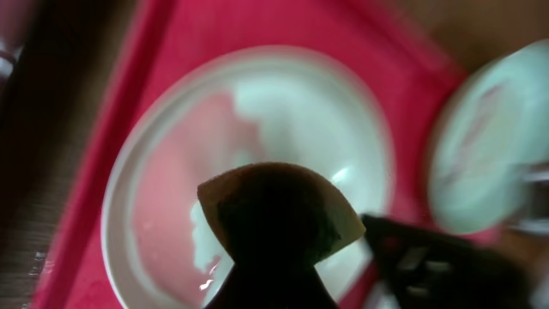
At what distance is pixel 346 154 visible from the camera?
0.204 meters

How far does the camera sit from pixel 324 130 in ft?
0.627

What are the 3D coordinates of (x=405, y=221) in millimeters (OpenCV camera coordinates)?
(123, 63, 261)

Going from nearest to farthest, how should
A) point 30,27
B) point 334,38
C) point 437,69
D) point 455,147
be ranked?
1. point 30,27
2. point 334,38
3. point 437,69
4. point 455,147

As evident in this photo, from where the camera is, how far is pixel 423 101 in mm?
237

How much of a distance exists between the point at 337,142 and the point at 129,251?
14.5 cm

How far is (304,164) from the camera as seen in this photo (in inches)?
7.46

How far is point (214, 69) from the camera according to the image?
5.95 inches

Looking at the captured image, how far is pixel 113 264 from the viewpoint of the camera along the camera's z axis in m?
0.145

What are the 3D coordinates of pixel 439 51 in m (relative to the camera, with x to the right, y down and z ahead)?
(0.142, -0.090, 0.239)

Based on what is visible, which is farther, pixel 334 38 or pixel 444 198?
pixel 444 198

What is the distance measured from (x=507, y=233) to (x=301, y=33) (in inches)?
15.17

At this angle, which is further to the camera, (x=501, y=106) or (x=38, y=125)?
(x=501, y=106)

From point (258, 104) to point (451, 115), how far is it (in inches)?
6.60

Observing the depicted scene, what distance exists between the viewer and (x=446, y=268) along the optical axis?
0.161 metres

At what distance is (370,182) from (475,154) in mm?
138

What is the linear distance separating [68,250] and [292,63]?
0.154 metres

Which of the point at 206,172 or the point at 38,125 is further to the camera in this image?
the point at 206,172

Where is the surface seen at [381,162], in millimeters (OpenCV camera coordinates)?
(84, 6, 219)

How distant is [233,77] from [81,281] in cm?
13.4

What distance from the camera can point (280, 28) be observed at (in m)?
0.164

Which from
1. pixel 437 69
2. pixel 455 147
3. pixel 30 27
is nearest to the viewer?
pixel 30 27

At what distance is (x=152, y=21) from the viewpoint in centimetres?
12.8
